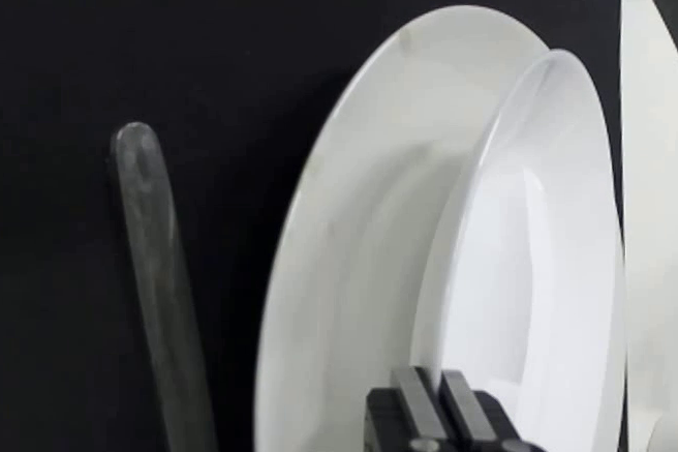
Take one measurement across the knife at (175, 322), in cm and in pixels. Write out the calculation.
True span ≈ 1.3 cm
Opposite edges: (143, 329), (194, 319)
Apparent span = √((194 − 143)² + (329 − 319)²) = 52 px
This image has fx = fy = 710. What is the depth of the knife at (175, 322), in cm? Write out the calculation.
Distance from the camera = focal length × true span ÷ apparent span = 710 × 1.3 ÷ 52 = 17.8 cm
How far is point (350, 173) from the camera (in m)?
0.19
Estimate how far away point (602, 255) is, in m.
0.28
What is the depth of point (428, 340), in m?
0.17
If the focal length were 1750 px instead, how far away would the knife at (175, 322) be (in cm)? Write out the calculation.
Distance from the camera = focal length × true span ÷ apparent span = 1750 × 1.3 ÷ 52 = 43.8 cm
